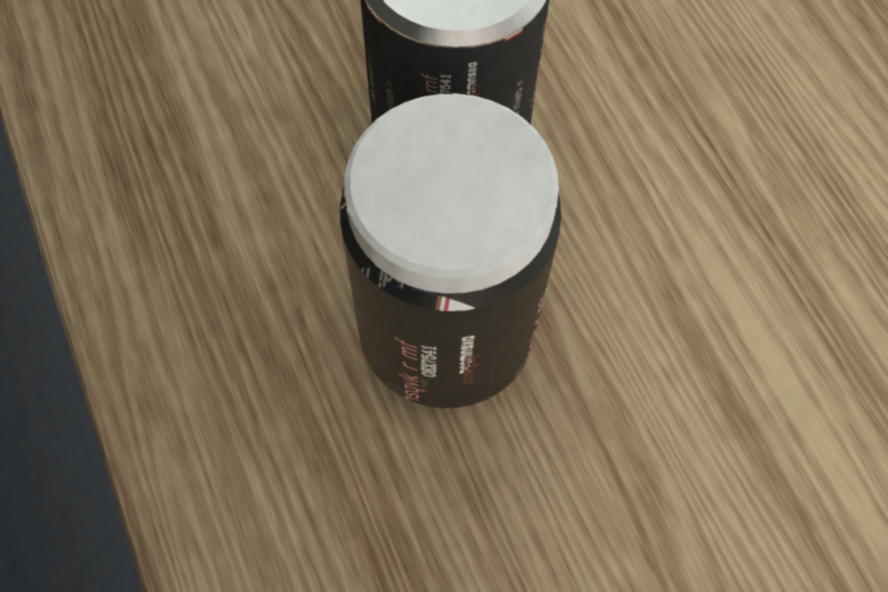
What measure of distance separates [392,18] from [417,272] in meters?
0.11

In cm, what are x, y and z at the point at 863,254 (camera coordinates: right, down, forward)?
(18.8, -1.8, 45.9)

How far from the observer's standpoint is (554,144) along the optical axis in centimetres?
48.2

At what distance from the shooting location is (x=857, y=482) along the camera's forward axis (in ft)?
1.36

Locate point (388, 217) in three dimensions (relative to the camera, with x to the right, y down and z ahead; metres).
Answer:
(-0.018, -0.025, 0.323)

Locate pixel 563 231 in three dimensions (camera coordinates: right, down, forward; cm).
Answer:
(5.4, -2.9, 46.2)

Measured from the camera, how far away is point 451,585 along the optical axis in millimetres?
395

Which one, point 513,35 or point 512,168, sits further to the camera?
point 513,35

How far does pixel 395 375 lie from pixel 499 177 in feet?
0.35

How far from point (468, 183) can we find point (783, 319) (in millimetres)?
187

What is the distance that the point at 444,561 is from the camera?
0.40m

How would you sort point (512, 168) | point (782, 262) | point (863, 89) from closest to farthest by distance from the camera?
point (512, 168), point (782, 262), point (863, 89)

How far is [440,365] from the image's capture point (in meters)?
0.38

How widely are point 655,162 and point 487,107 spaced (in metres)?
0.16

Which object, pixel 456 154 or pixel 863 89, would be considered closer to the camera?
pixel 456 154

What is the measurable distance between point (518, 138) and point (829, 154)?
21.4 centimetres

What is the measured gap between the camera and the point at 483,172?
33.0 cm

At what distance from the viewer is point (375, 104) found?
1.447 ft

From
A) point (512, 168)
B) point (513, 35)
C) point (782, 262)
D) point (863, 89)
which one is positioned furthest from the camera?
point (863, 89)

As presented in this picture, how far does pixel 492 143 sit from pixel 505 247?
3.8 centimetres

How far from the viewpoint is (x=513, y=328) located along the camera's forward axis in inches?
14.36

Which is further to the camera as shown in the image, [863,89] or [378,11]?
[863,89]

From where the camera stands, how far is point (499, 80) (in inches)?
15.68
